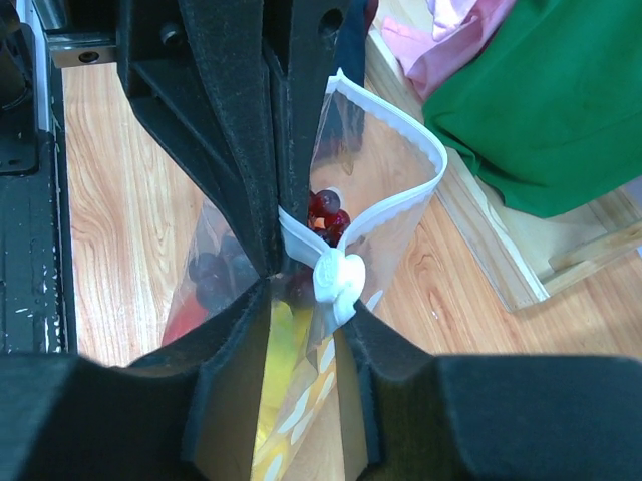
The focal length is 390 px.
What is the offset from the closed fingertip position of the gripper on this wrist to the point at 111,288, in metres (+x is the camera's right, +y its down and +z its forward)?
(-0.188, 0.028, 0.216)

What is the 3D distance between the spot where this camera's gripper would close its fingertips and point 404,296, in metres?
0.308

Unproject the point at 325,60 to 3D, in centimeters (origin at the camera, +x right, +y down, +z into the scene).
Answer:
(0.2, -4.8, 10.6)

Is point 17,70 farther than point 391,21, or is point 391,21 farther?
point 391,21

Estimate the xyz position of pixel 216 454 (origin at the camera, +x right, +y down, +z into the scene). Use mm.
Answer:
(-18, 39, 70)

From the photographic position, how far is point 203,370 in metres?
0.065

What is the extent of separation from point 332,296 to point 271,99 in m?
0.058

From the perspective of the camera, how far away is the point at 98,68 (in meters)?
0.456

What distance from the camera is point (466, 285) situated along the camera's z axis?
1.510 ft

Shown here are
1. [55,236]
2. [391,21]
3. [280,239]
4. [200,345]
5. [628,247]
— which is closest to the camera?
[200,345]

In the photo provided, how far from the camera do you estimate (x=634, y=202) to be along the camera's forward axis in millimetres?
512

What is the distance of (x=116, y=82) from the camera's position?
45.5 centimetres

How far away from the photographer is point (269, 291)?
5.29 inches

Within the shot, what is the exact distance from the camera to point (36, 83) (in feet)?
1.396

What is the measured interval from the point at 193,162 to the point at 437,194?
414 mm

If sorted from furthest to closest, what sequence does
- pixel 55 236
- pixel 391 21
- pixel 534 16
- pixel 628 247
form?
pixel 391 21 → pixel 628 247 → pixel 55 236 → pixel 534 16

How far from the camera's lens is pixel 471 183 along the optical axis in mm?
455

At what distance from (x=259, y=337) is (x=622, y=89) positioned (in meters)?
0.411

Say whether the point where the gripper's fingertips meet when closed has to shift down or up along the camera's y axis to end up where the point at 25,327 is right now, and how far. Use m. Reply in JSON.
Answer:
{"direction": "down", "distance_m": 0.058}

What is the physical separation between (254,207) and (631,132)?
1.482 feet

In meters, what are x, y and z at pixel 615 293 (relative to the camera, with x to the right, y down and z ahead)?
(0.393, 0.073, 0.510)

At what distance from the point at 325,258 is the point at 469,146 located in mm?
411

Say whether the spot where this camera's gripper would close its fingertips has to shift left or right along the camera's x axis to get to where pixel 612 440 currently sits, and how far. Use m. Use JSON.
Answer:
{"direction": "right", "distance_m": 0.029}

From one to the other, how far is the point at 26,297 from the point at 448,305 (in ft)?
1.385

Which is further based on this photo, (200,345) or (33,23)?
(33,23)

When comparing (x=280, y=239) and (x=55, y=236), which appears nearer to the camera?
(x=280, y=239)

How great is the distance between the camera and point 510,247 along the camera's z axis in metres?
0.432
